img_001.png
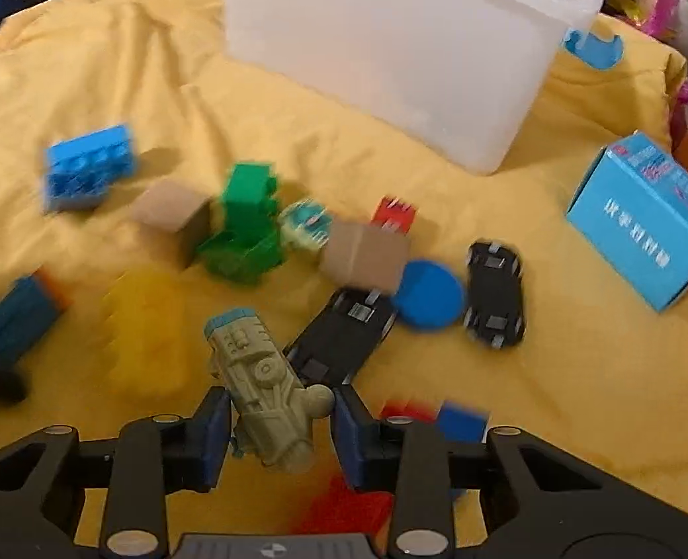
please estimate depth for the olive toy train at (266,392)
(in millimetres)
139 mm
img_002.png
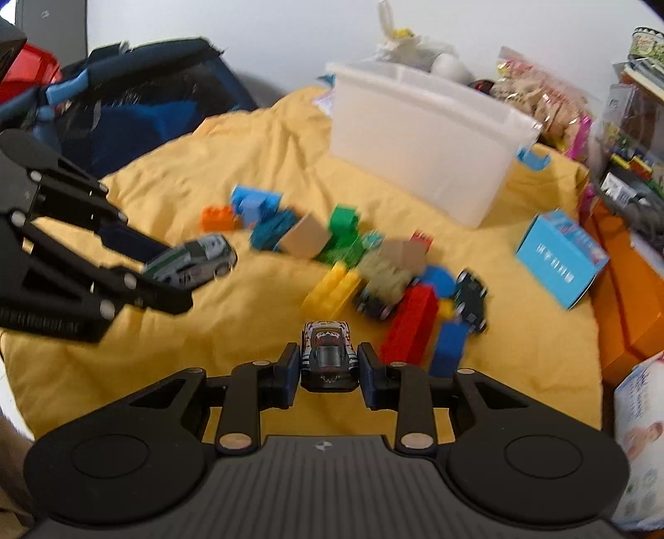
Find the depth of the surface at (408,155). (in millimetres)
338 mm
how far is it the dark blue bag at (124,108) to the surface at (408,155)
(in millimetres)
644 mm
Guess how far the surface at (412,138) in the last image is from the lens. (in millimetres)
320 mm
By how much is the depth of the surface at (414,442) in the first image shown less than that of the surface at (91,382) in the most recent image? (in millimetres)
60 mm
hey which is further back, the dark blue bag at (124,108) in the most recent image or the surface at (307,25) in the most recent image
The surface at (307,25) in the most recent image
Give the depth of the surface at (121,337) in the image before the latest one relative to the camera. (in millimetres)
182 mm
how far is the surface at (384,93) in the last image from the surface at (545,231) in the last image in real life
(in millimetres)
238 mm
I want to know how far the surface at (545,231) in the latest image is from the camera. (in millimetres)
279 mm
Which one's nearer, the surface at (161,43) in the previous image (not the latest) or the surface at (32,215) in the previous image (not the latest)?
The surface at (32,215) in the previous image (not the latest)
